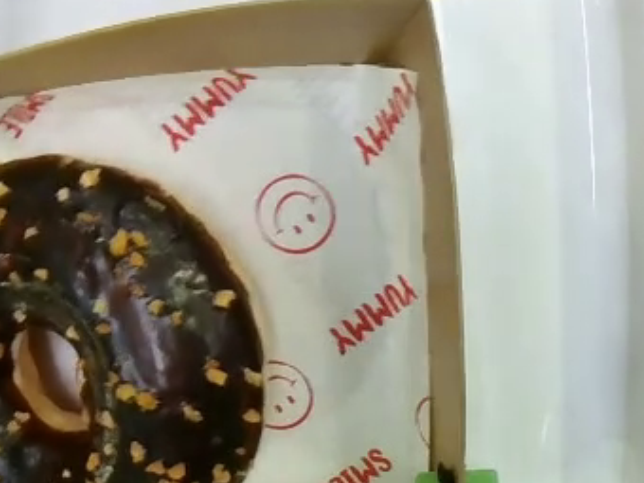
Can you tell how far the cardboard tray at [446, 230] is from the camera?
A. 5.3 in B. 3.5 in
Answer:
A.
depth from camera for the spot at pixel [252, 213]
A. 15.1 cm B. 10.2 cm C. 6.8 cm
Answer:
A.
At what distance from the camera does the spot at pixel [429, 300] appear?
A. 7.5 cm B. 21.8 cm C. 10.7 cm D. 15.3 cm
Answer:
D.
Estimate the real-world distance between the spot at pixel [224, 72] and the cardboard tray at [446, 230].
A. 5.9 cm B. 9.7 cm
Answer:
A.
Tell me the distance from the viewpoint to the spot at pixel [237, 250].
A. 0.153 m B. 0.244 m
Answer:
A.
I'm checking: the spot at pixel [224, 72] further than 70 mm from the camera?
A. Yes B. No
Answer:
A.
